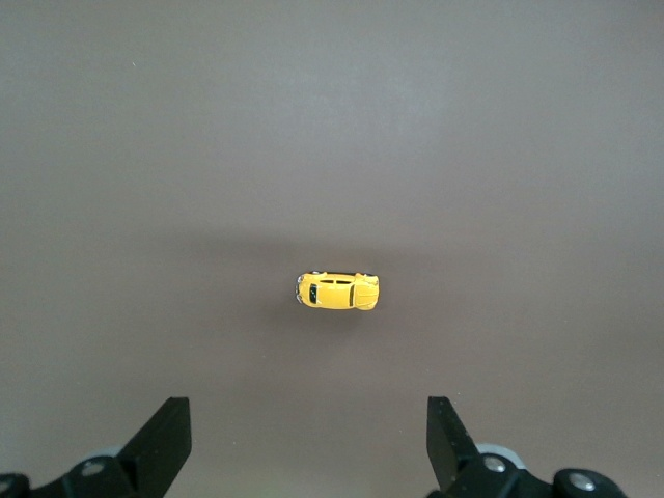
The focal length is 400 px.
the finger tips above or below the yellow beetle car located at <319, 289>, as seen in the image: below
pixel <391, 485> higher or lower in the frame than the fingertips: lower
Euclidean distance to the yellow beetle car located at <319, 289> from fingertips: 0.36 metres
